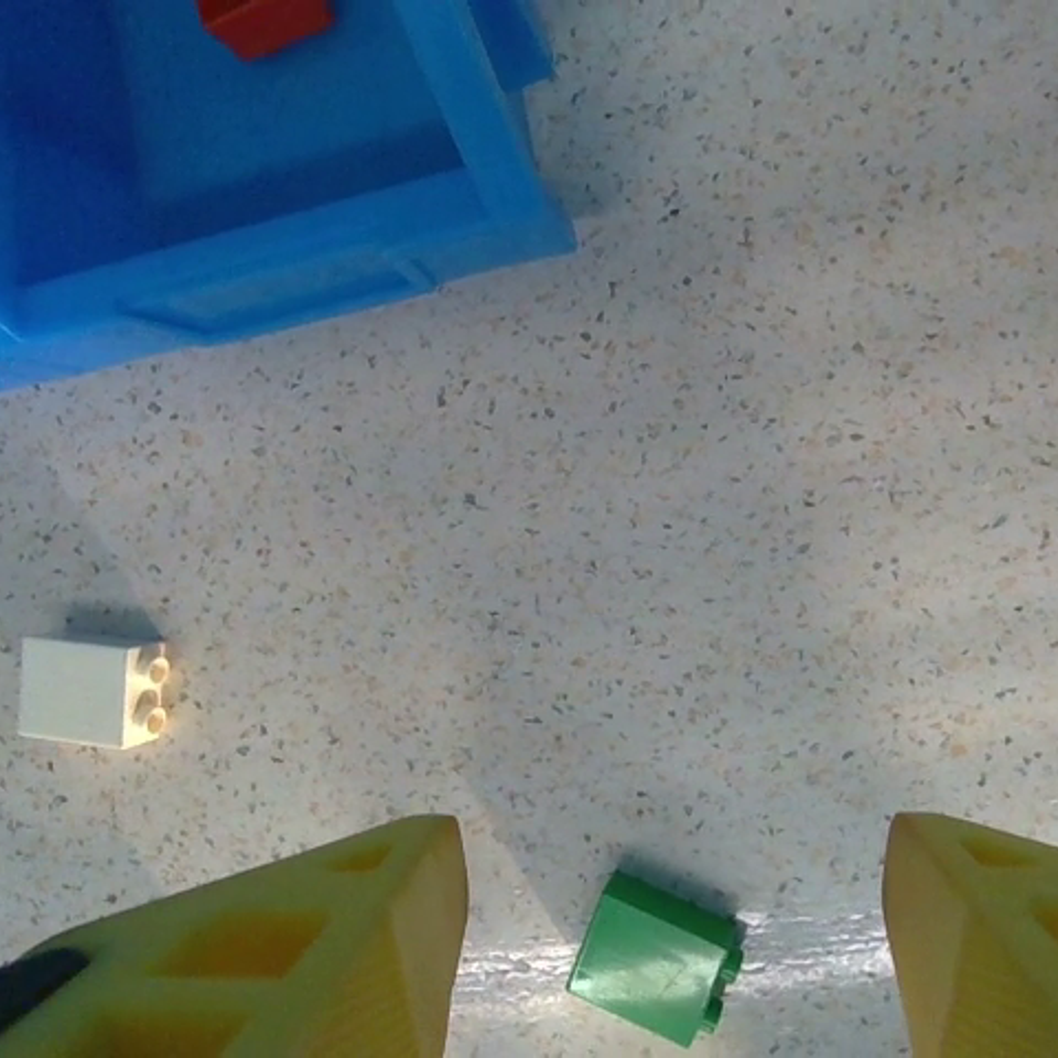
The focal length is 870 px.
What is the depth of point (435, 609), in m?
0.261
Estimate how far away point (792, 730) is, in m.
0.244
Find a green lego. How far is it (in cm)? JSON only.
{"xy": [660, 959], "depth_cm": 23.6}
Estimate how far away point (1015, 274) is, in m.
0.232
